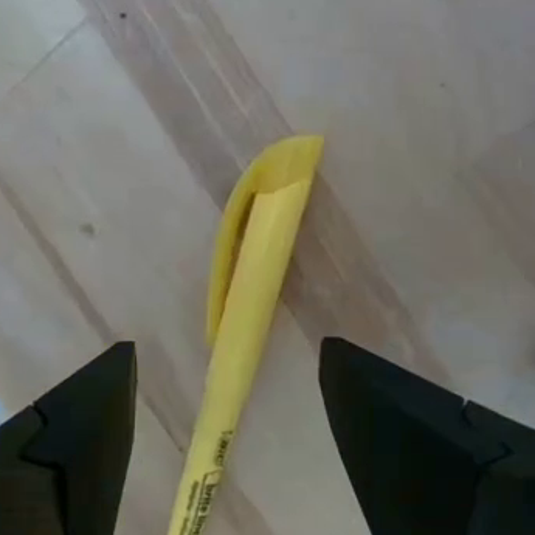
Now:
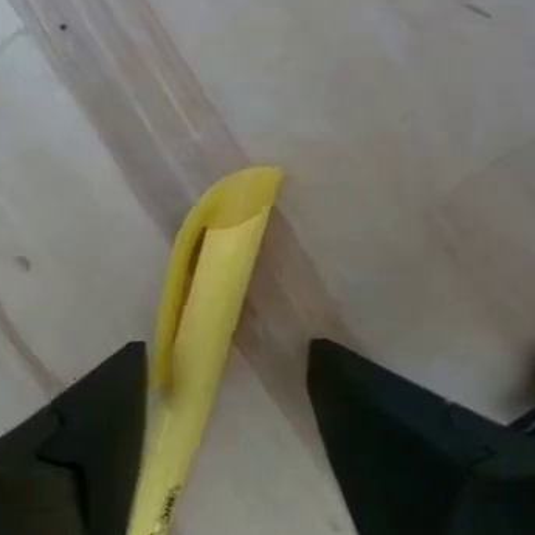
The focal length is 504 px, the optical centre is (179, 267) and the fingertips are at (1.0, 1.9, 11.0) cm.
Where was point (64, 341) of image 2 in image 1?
[125, 301]
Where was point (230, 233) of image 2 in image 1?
[273, 196]
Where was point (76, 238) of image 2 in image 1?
[135, 206]
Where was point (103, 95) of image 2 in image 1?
[156, 76]
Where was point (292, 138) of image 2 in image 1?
[330, 107]
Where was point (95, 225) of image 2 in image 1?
[152, 194]
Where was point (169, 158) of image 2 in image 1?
[219, 131]
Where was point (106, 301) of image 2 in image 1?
[161, 262]
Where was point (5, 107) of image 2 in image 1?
[72, 89]
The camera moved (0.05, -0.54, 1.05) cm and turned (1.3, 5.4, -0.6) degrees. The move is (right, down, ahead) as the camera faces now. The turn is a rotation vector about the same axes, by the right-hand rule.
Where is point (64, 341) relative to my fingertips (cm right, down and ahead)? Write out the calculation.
Same point in image 1: (125, 301)
Lens distortion: small
Without the rotation = (125, 301) rotated by (-1.3, -5.4, 0.6) degrees = (76, 312)
Disparity in y = 312 - 341 = -29 px
Pixels from centre = 312 - 267 = 45 px
Depth = (focal length * move down - pixels from centre * move ahead) / disparity = (504 * (-0.54) - 45 * 1.05) / (-29) = (-272.16 - 47.25) / (-29) = -319.41 / (-29) = 11.0 cm
Right of the camera = (x - centre x) * depth / focal length = (64 - 179) * 11.0 / 504 = -2.5 cm
Down from the camera = (y - centre y) * depth / focal length = (341 - 267) * 11.0 / 504 = 1.6 cm
Offset = (right, down, depth) - fingertips = (-2.5, 1.6, 11.0) - (1.0, 1.9, 11.0) = (-3.5, -0.3, 0.0) cm
Would closing now pinch that exact spot? maybe
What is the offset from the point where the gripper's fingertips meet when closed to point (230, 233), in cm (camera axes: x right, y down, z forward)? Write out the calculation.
Same point in image 1: (273, 196)
Lens distortion: small
Without the rotation = (273, 196) rotated by (-1.3, -5.4, 0.6) degrees = (225, 209)
Disparity in y = 209 - 233 = -24 px
Pixels from centre = 209 - 267 = -58 px
Depth = (focal length * move down - pixels from centre * move ahead) / disparity = (504 * (-0.54) - (-58) * 1.05) / (-24) = (-272.16 - (-60.9)) / (-24) = -211.26 / (-24) = 8.8 cm
Right of the camera = (x - centre x) * depth / focal length = (230 - 179) * 8.8 / 504 = 0.9 cm
Down from the camera = (y - centre y) * depth / focal length = (233 - 267) * 8.8 / 504 = -0.6 cm
Offset = (right, down, depth) - fingertips = (0.9, -0.6, 8.8) - (1.0, 1.9, 11.0) = (-0.1, -2.5, -2.2) cm
Would closing now pinch that exact spot? no
